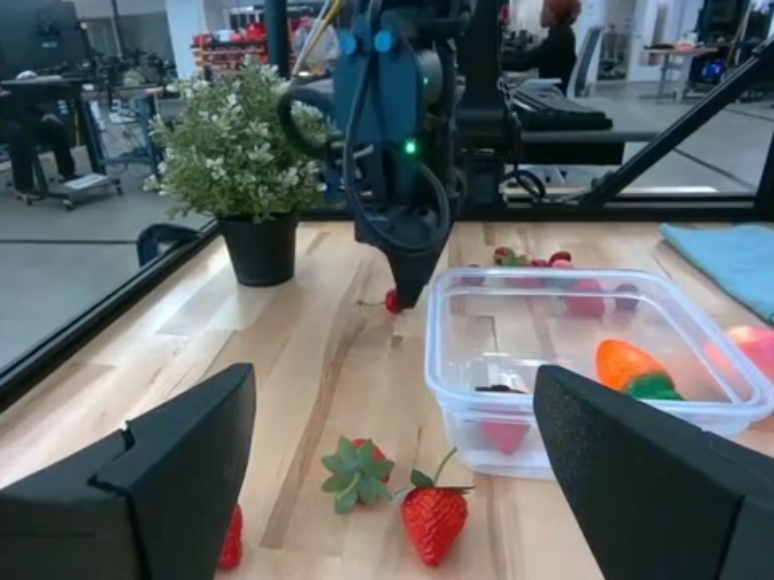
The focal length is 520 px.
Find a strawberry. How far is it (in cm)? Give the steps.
Location: (357, 466)
Edge pixels: (357, 439), (357, 501)
Apparent span = 501 - 439 = 62 px
Real span: about 3.4 cm
Depth = focal length * real span / apparent span = 520 * 3.4 / 62 = 28.5 cm
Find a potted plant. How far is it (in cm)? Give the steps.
Location: (236, 174)
Edge pixels: (195, 78), (277, 282)
Apparent span = sqrt((277 - 195)^2 + (282 - 78)^2) = 220 px
Real span: about 20.8 cm
Depth = focal length * real span / apparent span = 520 * 20.8 / 220 = 49.2 cm
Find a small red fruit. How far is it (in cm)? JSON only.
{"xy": [587, 306], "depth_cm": 39.6}
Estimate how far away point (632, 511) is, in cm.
7.6
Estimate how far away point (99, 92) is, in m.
3.45
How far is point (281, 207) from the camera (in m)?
0.49
